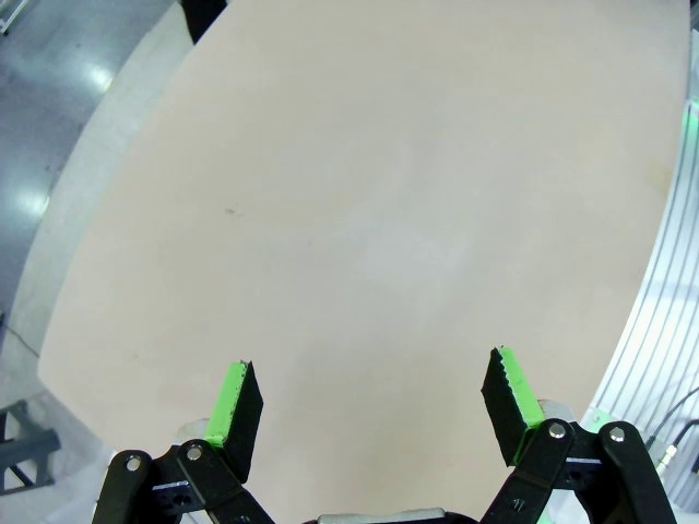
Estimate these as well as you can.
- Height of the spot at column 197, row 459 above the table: 0.290 metres
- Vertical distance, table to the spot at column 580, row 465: 0.290 metres
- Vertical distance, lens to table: 0.380 metres
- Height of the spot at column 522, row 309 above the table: 0.000 metres
